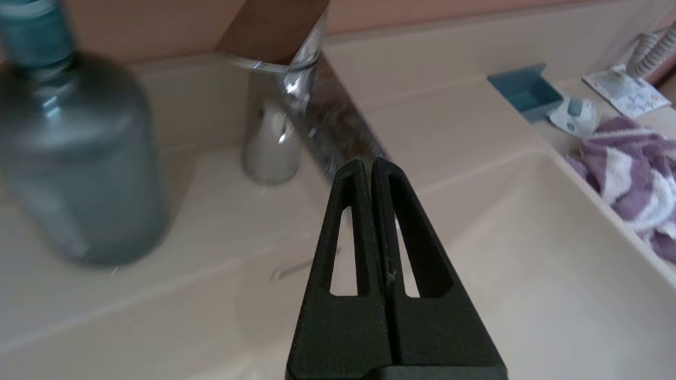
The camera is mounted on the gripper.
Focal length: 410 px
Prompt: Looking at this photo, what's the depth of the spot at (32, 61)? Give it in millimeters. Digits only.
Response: 166

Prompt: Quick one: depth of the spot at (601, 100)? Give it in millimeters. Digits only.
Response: 621

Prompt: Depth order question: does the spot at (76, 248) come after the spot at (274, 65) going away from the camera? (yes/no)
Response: yes

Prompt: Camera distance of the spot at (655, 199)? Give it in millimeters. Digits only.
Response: 439

